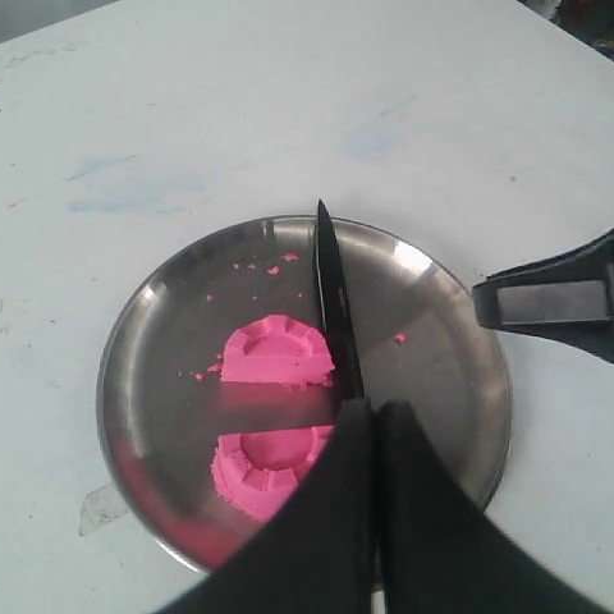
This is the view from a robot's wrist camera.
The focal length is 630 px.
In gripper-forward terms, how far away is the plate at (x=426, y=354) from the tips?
approx. 29.7 cm
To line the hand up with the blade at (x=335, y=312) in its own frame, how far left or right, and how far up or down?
left 2.6 cm, then down 10.9 cm
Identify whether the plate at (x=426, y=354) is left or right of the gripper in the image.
right
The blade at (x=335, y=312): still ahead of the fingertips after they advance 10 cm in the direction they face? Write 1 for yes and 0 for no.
1
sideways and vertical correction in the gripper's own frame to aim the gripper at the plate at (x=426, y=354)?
right 3.9 cm, then down 13.5 cm
